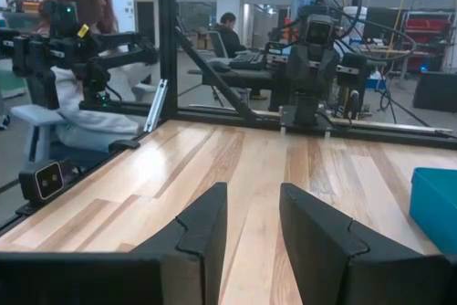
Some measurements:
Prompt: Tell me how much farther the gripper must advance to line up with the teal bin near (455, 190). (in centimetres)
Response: It's 27.5 cm.

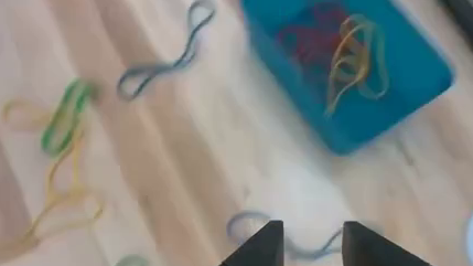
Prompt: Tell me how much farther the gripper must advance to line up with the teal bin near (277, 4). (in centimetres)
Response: It's 31.1 cm.

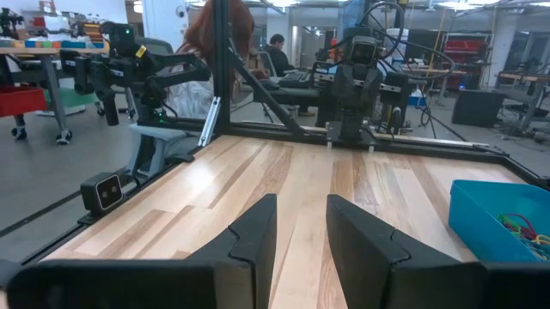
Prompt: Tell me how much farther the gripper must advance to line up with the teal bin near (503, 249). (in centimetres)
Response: It's 15.6 cm.

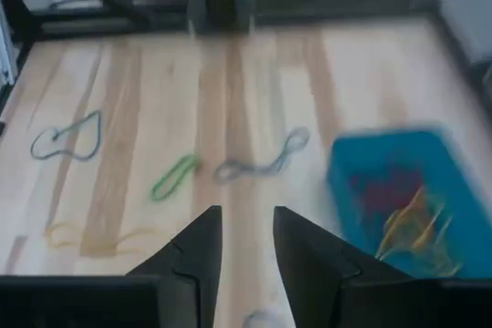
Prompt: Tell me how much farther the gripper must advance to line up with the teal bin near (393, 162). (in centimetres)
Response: It's 25.4 cm.

